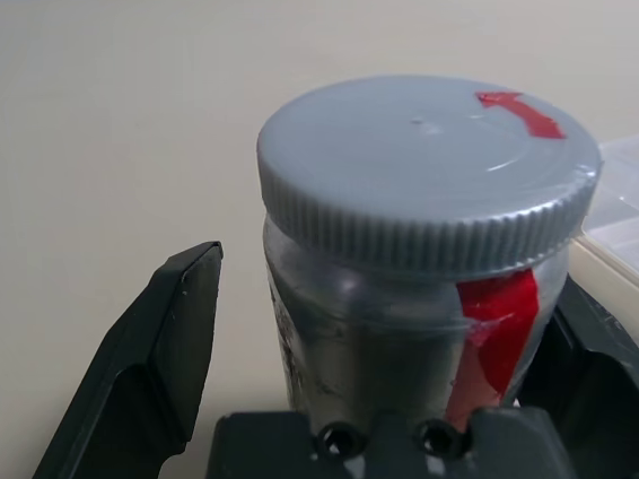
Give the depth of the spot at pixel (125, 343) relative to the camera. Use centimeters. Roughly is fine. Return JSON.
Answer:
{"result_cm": 8}
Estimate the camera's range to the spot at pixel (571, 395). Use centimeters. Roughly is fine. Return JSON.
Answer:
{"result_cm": 8}
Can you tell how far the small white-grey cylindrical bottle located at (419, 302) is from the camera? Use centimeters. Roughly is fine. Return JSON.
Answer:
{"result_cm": 7}
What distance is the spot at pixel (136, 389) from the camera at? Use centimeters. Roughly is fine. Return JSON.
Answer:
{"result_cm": 8}
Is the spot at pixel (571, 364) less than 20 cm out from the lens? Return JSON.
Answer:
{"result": true}
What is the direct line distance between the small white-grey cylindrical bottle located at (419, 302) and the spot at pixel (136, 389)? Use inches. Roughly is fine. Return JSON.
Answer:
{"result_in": 2}
